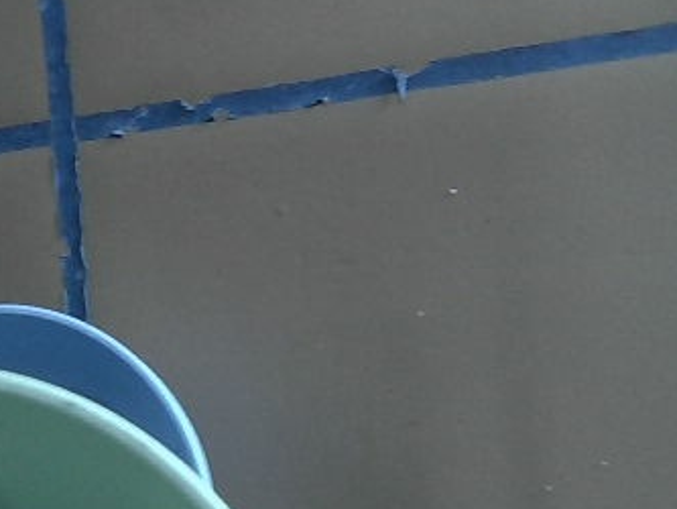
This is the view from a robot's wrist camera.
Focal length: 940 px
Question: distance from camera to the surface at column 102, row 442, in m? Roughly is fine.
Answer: 0.18 m

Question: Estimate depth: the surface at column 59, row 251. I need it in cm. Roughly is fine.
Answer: 35 cm

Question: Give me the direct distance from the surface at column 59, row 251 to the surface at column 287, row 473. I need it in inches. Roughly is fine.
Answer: 5 in

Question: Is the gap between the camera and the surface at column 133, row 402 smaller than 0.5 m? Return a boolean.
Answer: true

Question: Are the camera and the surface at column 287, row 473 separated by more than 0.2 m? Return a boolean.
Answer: true

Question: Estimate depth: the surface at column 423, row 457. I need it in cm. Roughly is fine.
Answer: 33 cm

